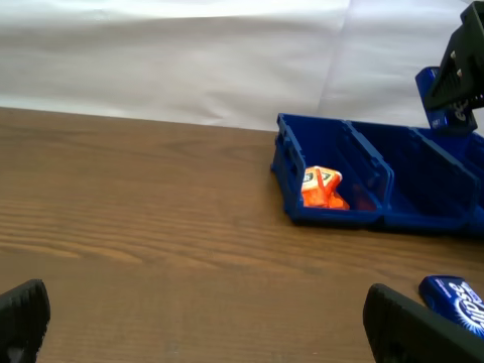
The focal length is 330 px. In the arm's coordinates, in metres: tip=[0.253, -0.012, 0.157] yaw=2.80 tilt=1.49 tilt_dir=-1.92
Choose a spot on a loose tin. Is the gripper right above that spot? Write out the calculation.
Loose tin: pixel (463, 301)
Where the gripper would land: below the image
Offset right in the image ≈ 0.236 m
Offset up in the image ≈ 0.137 m
Image right, in the arm's axes = (cos(yaw), sin(yaw)) = (cos(2.80), sin(2.80)) = (-0.942, 0.335)
Image up, in the arm's axes = (-sin(yaw), cos(yaw)) = (-0.335, -0.942)
Move = offset right × image right + offset up × image up = 0.236 × (-0.942, 0.335) + 0.137 × (-0.335, -0.942) = (-0.268, -0.050) m
New position = tip + move = (0.253, -0.012) + (-0.268, -0.050) = (-0.015, -0.062) m
Length of the move = √((-0.268)² + (-0.050)²) = 0.273 m
Lined up (within 0.02 m)? 0.273 ≥ 0.02, so no
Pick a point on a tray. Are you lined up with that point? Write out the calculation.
Tray: pixel (288, 176)
Where the gripper would land: below the image
Offset right in the image ≈ 0.102 m
Offset up in the image ≈ 0.288 m
Image right, in the arm's axes = (cos(yaw), sin(yaw)) = (cos(2.80), sin(2.80)) = (-0.942, 0.335)
Image up, in the arm's axes = (-sin(yaw), cos(yaw)) = (-0.335, -0.942)
Move = offset right × image right + offset up × image up = 0.102 × (-0.942, 0.335) + 0.288 × (-0.335, -0.942) = (-0.193, -0.237) m
New position = tip + move = (0.253, -0.012) + (-0.193, -0.237) = (0.060, -0.249) m
Length of the move = √((-0.193)² + (-0.237)²) = 0.306 m
Lined up (within 0.02 m)? 0.306 ≥ 0.02, so no
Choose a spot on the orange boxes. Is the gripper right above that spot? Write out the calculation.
Orange boxes: pixel (321, 189)
Where the gripper would land: below the image
Offset right in the image ≈ 0.139 m
Offset up in the image ≈ 0.271 m
Image right, in the arm's axes = (cos(yaw), sin(yaw)) = (cos(2.80), sin(2.80)) = (-0.942, 0.335)
Image up, in the arm's axes = (-sin(yaw), cos(yaw)) = (-0.335, -0.942)
Move = offset right × image right + offset up × image up = 0.139 × (-0.942, 0.335) + 0.271 × (-0.335, -0.942) = (-0.222, -0.209) m
New position = tip + move = (0.253, -0.012) + (-0.222, -0.209) = (0.031, -0.221) m
Length of the move = √((-0.222)² + (-0.209)²) = 0.305 m
Lined up (within 0.02 m)? 0.305 ≥ 0.02, so no
